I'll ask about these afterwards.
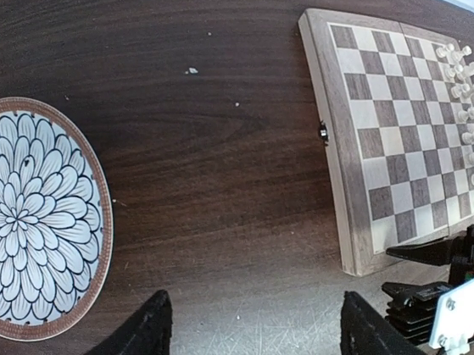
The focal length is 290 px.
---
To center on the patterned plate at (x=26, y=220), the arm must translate left.
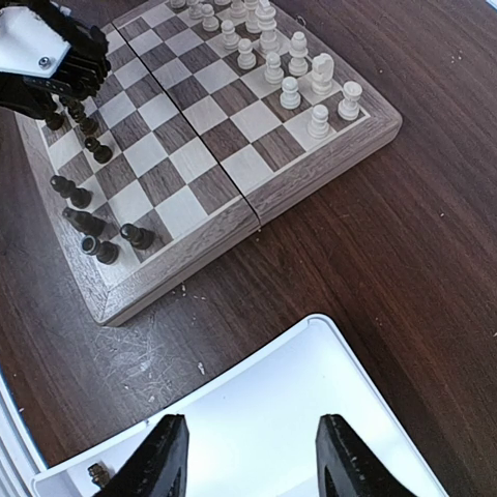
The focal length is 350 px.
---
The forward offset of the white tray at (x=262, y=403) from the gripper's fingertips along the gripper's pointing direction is 107 millimeters.
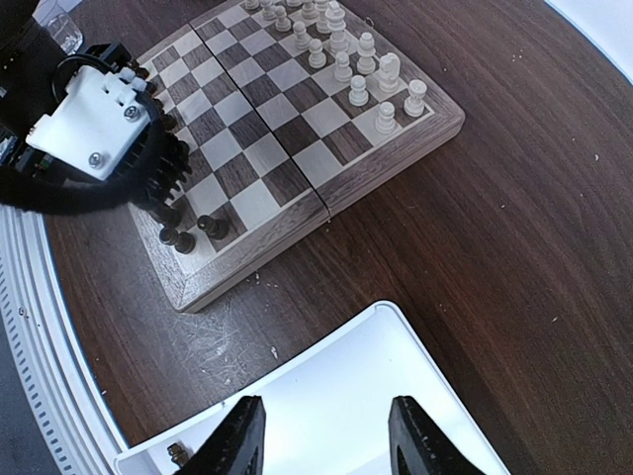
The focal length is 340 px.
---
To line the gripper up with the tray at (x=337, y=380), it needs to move 10 millimeters to the right.
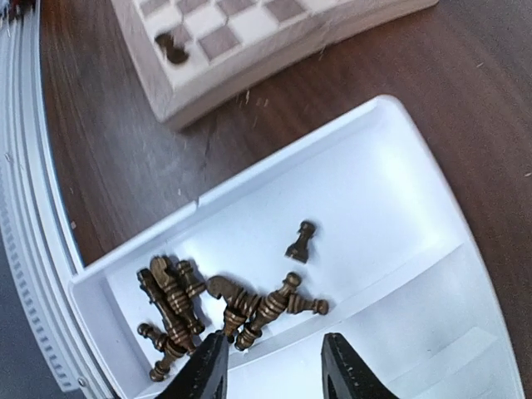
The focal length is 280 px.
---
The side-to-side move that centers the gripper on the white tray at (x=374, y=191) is 70 millimeters to the right.
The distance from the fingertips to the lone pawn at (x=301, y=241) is 94 millimeters.
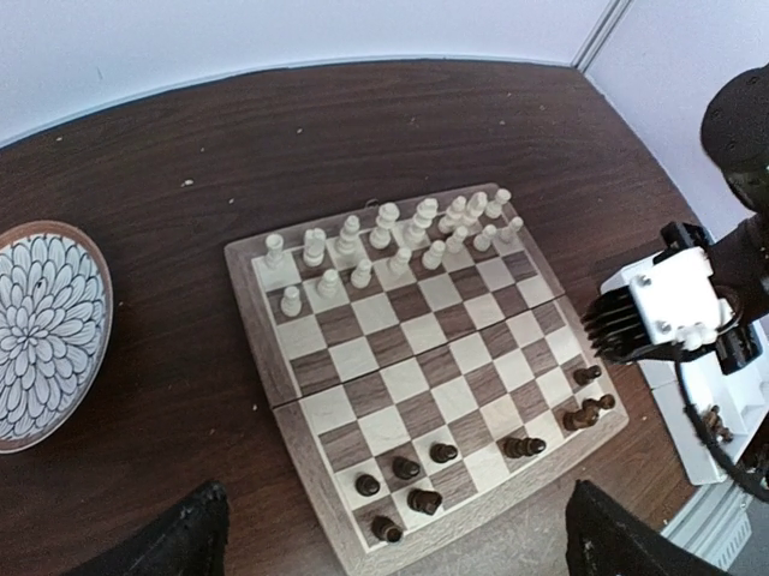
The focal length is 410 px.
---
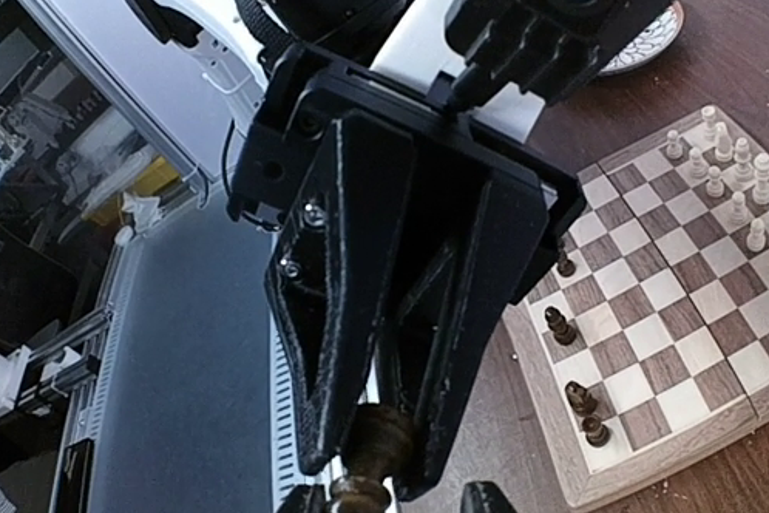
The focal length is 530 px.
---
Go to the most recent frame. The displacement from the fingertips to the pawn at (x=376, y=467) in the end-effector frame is 4 millimeters to the left, 9 millimeters up and 3 millimeters forward.
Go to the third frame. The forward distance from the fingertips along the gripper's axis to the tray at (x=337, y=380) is 110 millimeters.
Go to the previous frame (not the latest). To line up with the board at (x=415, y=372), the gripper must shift right.
